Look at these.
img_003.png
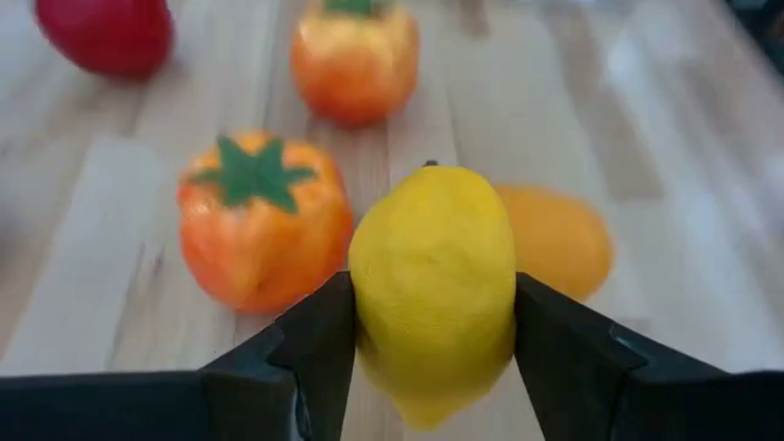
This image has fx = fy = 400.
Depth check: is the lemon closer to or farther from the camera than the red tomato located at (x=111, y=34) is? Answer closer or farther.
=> closer
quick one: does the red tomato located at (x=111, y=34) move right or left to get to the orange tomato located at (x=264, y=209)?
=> right
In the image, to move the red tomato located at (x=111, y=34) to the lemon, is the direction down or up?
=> down
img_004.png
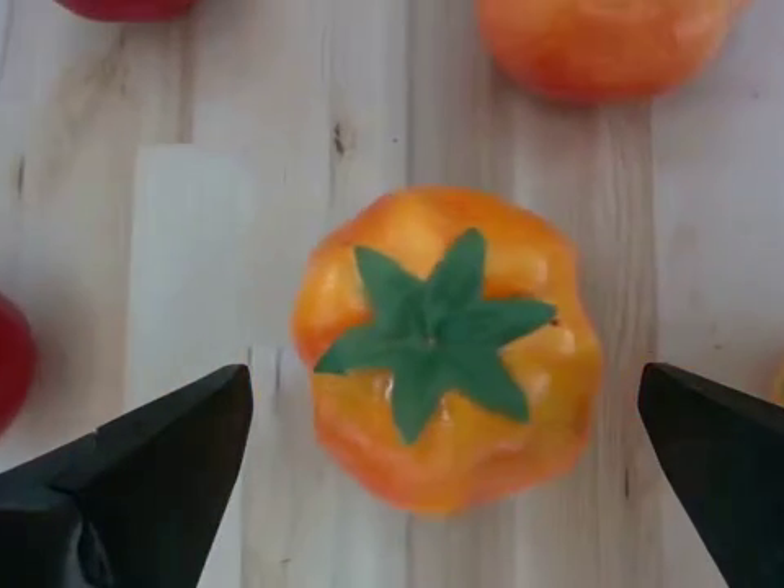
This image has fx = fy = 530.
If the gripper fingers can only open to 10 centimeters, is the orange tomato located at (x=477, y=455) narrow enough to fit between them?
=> yes
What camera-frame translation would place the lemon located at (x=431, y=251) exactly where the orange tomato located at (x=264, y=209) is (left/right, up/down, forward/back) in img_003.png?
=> left 5.9 centimeters / up 1.2 centimeters / forward 6.0 centimeters
